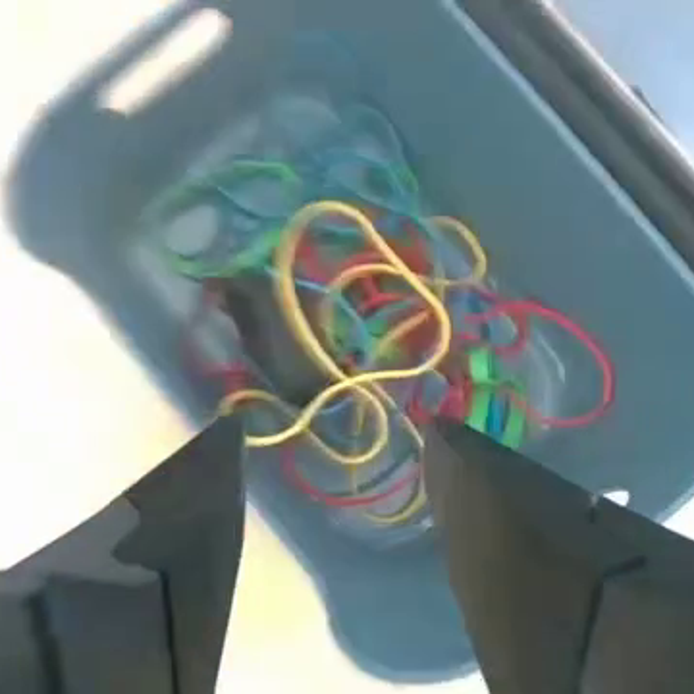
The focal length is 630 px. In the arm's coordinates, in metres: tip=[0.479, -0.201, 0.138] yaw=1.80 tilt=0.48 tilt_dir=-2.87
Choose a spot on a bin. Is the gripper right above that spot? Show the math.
Bin: pixel (509, 174)
Going straight down, the gripper lands at: (298, 436)
Gap right in the image ≈ 0.070 m
Gap up in the image ≈ 0.088 m
Image right, in the arm's axes = (cos(yaw), sin(yaw)) = (cos(1.80), sin(1.80)) = (-0.227, 0.974)
Image up, in the arm's axes = (-sin(yaw), cos(yaw)) = (-0.974, -0.227)
Move = gap right × image right + gap up × image up = 0.070 × (-0.227, 0.974) + 0.088 × (-0.974, -0.227) = (-0.102, 0.048) m
Target = tip + move = (0.479, -0.201) + (-0.102, 0.048) = (0.377, -0.153) m
Distance to move = √((-0.102)² + 0.048²) = 0.113 m
Lined up (within 0.02 m)? 0.113 ≥ 0.02, so no
